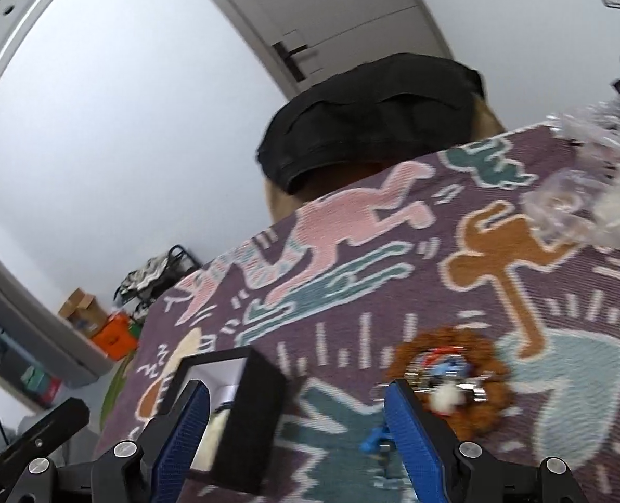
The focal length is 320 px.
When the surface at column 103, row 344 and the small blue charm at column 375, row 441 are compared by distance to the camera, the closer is the small blue charm at column 375, row 441.
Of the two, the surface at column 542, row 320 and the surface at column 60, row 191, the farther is the surface at column 60, row 191.
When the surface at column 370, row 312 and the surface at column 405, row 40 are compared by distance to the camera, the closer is the surface at column 370, row 312.
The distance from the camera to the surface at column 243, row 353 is 0.265 m.
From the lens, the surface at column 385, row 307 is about 0.290 m away.
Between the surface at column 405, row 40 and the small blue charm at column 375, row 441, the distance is 1.701 m.
